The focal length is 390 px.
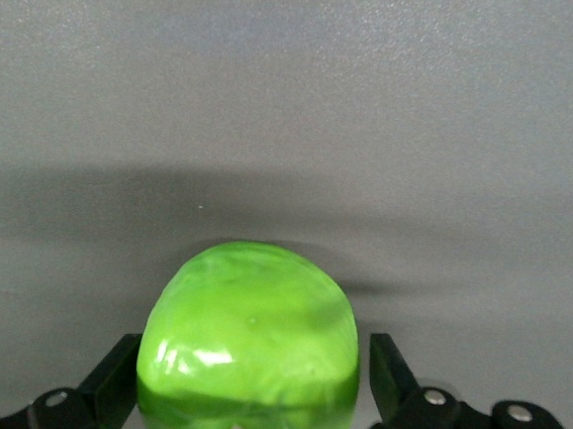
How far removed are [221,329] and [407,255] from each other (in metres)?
0.09

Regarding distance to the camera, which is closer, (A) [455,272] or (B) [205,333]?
(B) [205,333]

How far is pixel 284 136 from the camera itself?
0.15 metres

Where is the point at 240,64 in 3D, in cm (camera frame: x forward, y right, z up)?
(14.8, -1.8, 5.8)

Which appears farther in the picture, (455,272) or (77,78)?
(455,272)

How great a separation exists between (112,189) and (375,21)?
122mm

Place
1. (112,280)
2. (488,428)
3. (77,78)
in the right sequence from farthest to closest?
1. (112,280)
2. (77,78)
3. (488,428)

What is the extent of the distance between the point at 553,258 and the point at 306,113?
123 millimetres

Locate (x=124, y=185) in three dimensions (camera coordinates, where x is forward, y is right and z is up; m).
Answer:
(0.159, -0.067, 0.012)

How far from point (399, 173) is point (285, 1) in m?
0.08

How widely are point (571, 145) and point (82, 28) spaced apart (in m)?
0.20

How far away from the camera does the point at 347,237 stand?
0.17 m

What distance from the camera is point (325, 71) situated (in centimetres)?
14.9

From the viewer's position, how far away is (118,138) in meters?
0.15

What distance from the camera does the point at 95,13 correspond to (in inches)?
5.62

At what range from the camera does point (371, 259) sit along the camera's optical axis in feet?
0.55

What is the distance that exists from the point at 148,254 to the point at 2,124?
78mm

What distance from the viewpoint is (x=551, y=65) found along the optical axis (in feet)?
0.49

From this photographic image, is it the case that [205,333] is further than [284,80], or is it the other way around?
[284,80]

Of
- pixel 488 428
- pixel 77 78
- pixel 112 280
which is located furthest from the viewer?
pixel 112 280

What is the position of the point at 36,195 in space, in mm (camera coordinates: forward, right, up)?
(159, -104, 8)

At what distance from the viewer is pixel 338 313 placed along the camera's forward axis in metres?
0.13

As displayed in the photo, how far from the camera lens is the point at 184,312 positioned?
117 mm
